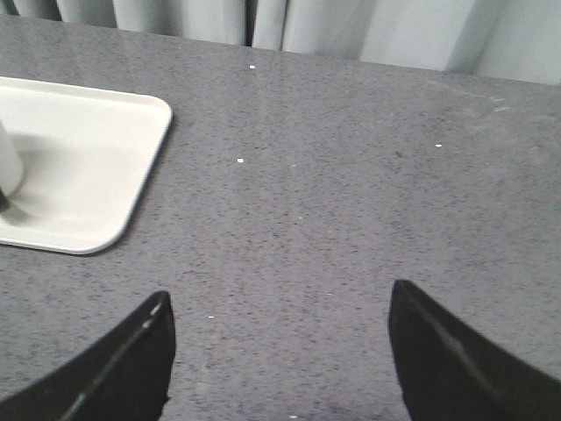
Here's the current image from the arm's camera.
(1) Can you tell how far pixel [25, 271] is from the camera? Reply in plain English.
Solution: It's 36.4 centimetres away.
(2) What distance separates pixel [405, 22] from the camera? Reply in plain English.
Solution: About 59.7 centimetres.
(3) Quick one: depth of pixel [199, 382]? Reply in plain English.
Solution: It's roughly 31.6 centimetres from the lens.
(4) Which has more distance from the camera: pixel [133, 157] or pixel [303, 42]? Reply in plain English.
Solution: Pixel [303, 42].
(5) Could you tell me how far apart pixel [133, 157] and pixel [25, 271] really are? Reply in plain English.
Solution: roughly 15.3 centimetres
(6) Depth to pixel [395, 61], please. Reply in plain English.
Solution: I'd estimate 64.0 centimetres.
(7) If you stretched a string from pixel [303, 42] straight to pixel [199, 382], how long would it be? Reply in plain English.
Solution: They're about 48.3 centimetres apart.
